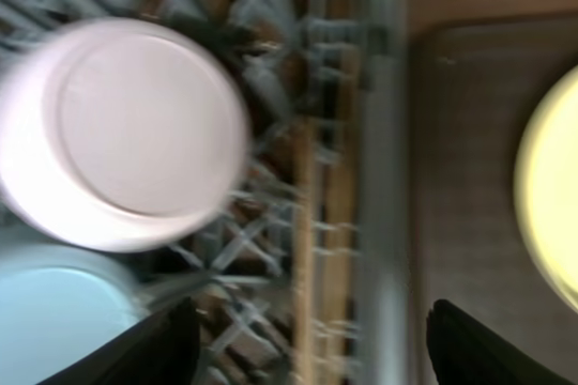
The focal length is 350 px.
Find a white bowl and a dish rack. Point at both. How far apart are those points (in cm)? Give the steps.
White bowl: pixel (113, 129), depth ≈ 14.1 cm
Dish rack: pixel (300, 294), depth ≈ 22.1 cm
Difference across the image ≈ 11.6 cm
Depth difference = 22.1 − 14.1 = 8.0 cm
Total distance = √(difference across the image² + depth difference²) = √(11.6² + 8.0²) = 14.1 cm
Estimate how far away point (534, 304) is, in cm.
21.7
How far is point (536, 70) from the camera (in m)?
0.226
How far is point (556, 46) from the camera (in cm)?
22.5
